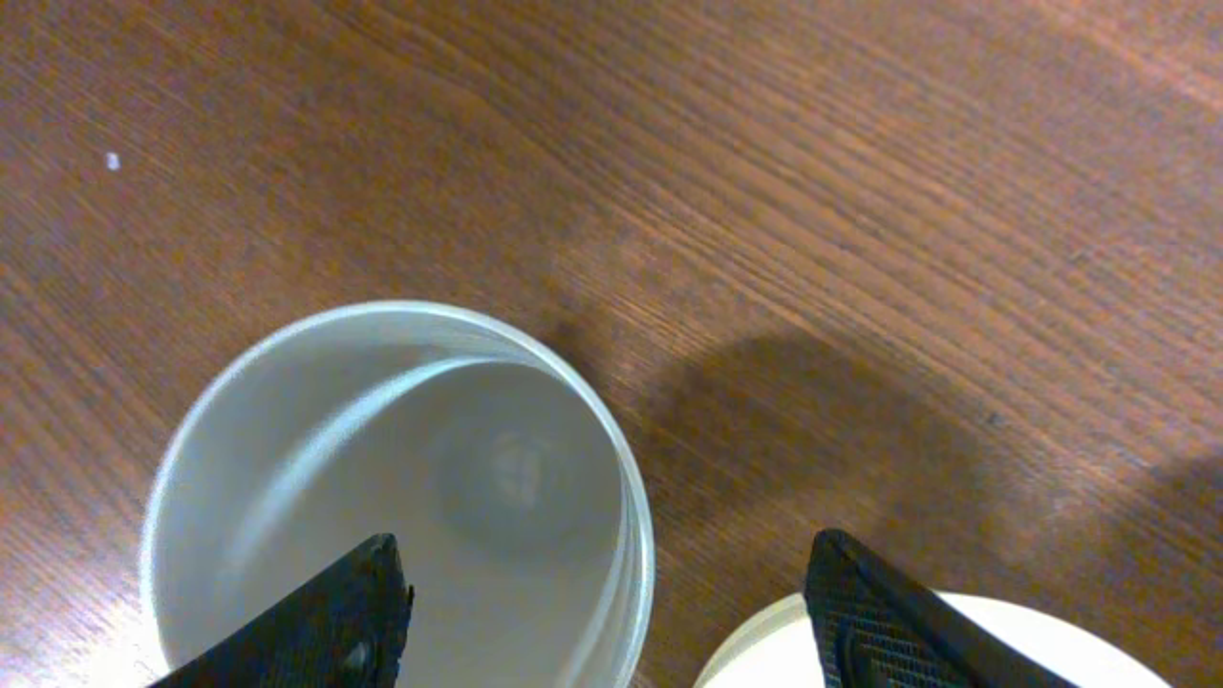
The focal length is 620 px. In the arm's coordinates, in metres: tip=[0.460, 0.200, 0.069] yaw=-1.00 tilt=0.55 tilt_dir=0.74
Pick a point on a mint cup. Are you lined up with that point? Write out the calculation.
Mint cup: at (404, 505)
Spot straight below the gripper: (638, 493)
Gap right in the image ≈ -0.063 m
Gap up in the image ≈ -0.004 m
Image right, in the arm's axes = (cos(yaw), sin(yaw)) = (cos(-1.00), sin(-1.00)) = (0.540, -0.841)
Image up, in the arm's axes = (-sin(yaw), cos(yaw)) = (0.841, 0.540)
Move = gap right * image right + gap up * image up = -0.063 * (0.540, -0.841) + (-0.004) * (0.841, 0.540) = (-0.037, 0.051) m
Target = tip + move = (0.460, 0.200) + (-0.037, 0.051) = (0.423, 0.251) m
Distance to move = sqrt((-0.037)^2 + 0.051^2) = 0.063 m
Lined up (within 0.02 m)? 0.063 >= 0.02, so no
